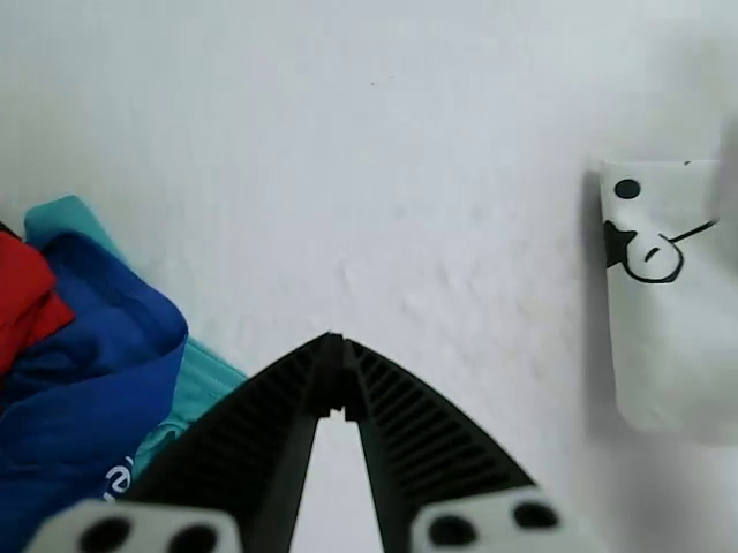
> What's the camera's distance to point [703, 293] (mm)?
~260 mm.
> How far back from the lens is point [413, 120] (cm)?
~26.6 cm.
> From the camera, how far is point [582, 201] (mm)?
~262 mm.
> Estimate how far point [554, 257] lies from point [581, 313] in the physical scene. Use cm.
~3.1 cm.
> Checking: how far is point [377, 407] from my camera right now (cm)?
~10.5 cm.
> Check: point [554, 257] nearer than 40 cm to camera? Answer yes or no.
Yes.
